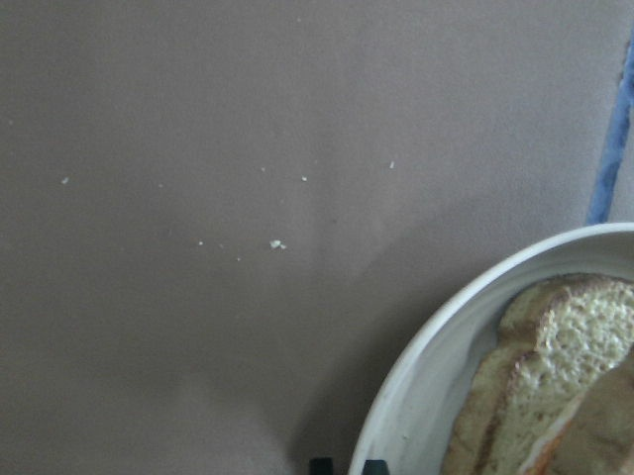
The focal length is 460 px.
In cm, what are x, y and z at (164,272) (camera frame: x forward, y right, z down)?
(14.8, -4.9, 1.0)

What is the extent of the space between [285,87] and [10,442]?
14.2 centimetres

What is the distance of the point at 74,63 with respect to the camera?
0.14m

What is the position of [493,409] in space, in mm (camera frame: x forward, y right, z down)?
(146, 56, 54)

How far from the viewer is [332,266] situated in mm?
160

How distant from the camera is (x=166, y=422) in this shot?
15.1 centimetres

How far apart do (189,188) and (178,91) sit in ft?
0.10

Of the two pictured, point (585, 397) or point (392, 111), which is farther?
point (392, 111)

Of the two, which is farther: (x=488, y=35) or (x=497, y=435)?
(x=488, y=35)

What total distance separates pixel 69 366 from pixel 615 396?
0.16 meters

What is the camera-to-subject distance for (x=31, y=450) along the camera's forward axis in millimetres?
143

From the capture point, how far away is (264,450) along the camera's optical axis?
0.520 ft

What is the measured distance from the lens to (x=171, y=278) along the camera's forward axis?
5.87 inches

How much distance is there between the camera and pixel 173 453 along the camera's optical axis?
0.15m

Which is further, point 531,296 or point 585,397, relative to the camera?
point 531,296

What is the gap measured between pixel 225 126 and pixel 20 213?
0.07 m

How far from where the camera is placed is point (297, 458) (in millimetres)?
161

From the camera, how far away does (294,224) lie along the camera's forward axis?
15.7cm

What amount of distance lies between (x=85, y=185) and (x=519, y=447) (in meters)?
0.16

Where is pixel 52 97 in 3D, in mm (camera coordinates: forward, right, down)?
(139, -80, -43)

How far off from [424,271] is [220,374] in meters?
0.08
